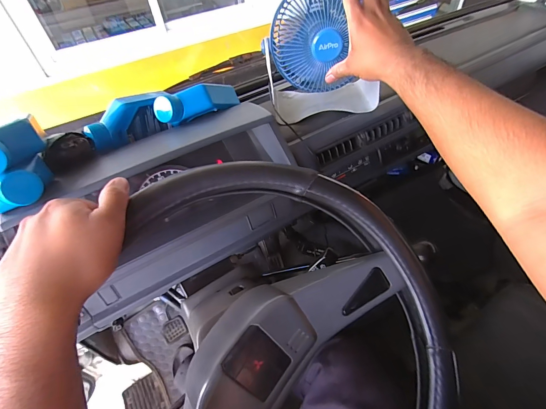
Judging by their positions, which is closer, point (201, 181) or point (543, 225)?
point (543, 225)

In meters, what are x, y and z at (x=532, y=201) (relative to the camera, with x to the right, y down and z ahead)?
(0.207, -0.003, 0.242)

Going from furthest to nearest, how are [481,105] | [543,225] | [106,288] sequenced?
[106,288], [481,105], [543,225]

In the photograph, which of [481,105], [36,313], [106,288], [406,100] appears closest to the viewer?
[36,313]

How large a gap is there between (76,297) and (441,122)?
36.6 cm

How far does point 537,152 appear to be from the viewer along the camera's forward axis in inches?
9.49

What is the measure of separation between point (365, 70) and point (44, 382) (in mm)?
468

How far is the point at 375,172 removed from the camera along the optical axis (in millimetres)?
649

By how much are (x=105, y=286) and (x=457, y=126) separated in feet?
1.696

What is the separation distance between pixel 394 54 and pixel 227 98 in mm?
286

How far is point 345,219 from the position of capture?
0.345 m

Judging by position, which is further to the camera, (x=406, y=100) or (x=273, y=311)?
(x=406, y=100)

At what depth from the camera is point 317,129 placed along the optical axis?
1.788 feet

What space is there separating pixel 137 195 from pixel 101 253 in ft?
0.207

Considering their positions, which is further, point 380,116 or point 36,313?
point 380,116

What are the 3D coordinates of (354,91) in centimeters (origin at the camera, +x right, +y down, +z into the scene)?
(15.8, -21.9, 58.3)

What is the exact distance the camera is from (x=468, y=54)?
3.429 ft

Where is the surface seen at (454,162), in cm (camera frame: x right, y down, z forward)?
(19.0, -4.4, 31.7)

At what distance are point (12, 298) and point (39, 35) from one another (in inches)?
102.75

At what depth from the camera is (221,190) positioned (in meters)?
0.314

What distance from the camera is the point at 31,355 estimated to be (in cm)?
19.3

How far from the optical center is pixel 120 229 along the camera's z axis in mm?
260

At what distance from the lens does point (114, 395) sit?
1.038 m
